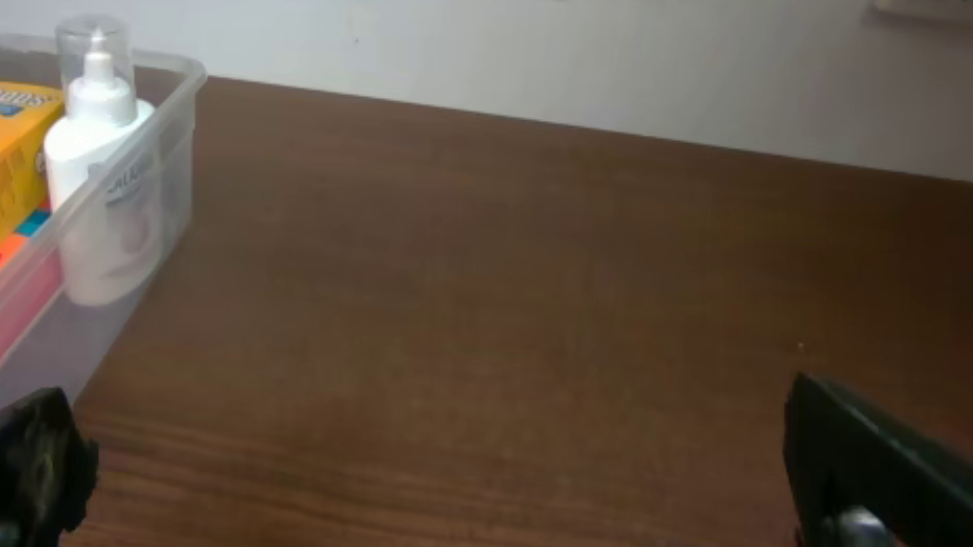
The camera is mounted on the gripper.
from the fingertips, is the container located at <47, 334> under 110 mm away
Format: JSON Answer: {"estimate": false}
Left of the end effector or right of it, where's the bottle located at <112, 237>? Format: JSON Answer: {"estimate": "left"}
